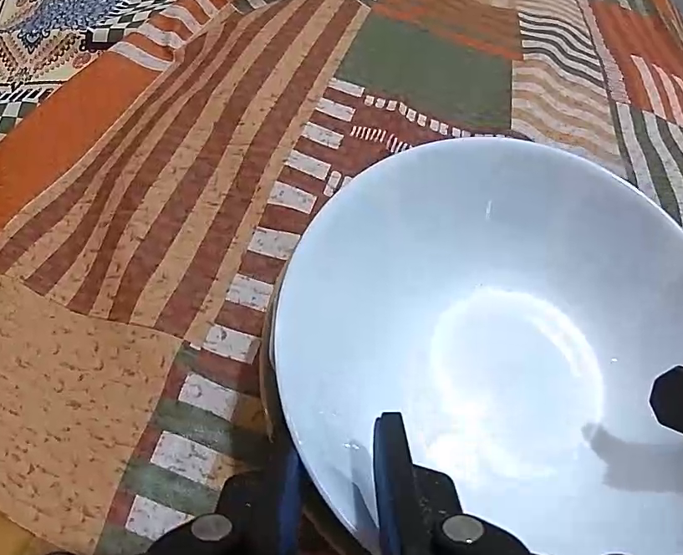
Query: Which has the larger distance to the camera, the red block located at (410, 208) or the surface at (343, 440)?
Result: No red block in view, so I can't say.
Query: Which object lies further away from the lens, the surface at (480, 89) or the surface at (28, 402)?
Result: The surface at (480, 89)
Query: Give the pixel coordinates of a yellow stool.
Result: I can't find the yellow stool in this picture.
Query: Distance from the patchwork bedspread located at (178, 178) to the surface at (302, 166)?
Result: 5.8 cm
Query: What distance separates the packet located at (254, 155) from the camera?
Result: This photo doesn't show any packet.
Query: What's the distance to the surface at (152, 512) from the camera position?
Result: 14.3 cm
